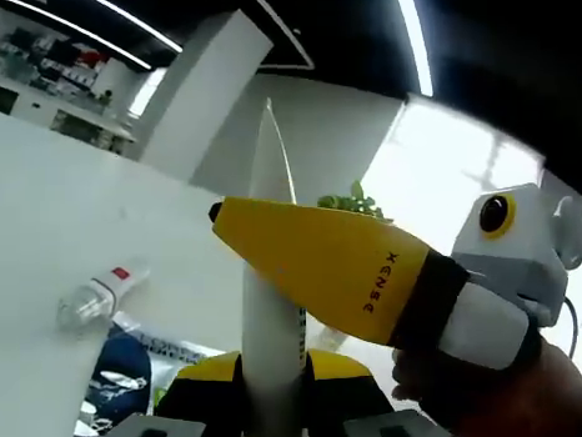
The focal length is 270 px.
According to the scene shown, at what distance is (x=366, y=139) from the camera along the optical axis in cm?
262.7

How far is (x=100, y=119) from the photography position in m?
1.953

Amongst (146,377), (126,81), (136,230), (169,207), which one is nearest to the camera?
(146,377)

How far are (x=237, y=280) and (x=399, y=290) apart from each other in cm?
37.3

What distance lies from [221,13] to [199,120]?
138.5 cm

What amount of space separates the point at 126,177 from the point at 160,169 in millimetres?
2145

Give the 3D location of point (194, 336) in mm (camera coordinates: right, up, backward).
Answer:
(-89, -109, -217)

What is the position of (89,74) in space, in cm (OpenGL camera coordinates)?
(-369.9, 282.2, -335.5)

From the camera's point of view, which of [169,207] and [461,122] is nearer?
[169,207]

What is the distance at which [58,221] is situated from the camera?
23.1cm

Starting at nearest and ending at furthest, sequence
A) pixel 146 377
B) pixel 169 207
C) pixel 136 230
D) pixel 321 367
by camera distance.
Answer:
pixel 321 367
pixel 146 377
pixel 136 230
pixel 169 207

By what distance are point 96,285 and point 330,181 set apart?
2636 millimetres

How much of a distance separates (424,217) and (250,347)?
8.313 ft

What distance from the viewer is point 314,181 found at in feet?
9.092

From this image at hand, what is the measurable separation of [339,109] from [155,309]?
3.013 meters

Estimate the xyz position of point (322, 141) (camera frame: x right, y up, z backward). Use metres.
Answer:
(0.357, 0.843, -2.826)

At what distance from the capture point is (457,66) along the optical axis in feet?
6.178

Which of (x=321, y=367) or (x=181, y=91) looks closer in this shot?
(x=321, y=367)

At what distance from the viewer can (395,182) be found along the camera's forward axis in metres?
2.454

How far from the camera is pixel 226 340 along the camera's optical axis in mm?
241

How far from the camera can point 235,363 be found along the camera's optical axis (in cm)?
8.8

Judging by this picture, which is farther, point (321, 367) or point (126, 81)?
point (126, 81)

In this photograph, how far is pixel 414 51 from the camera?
169.1cm
